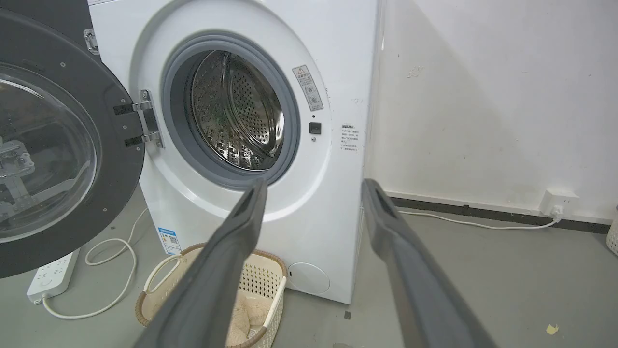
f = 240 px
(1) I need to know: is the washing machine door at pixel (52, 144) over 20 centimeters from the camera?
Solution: Yes
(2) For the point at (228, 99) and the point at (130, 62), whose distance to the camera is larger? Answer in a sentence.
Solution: The more distant is the point at (228, 99).
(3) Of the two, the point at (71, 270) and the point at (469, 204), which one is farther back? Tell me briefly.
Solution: The point at (469, 204), I'd say.
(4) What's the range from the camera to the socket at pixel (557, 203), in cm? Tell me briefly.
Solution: 80.3 centimeters from the camera.
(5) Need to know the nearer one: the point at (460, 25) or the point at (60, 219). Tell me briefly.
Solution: the point at (60, 219)
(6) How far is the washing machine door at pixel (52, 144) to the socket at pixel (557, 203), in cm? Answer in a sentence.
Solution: I get 141.8 centimeters.
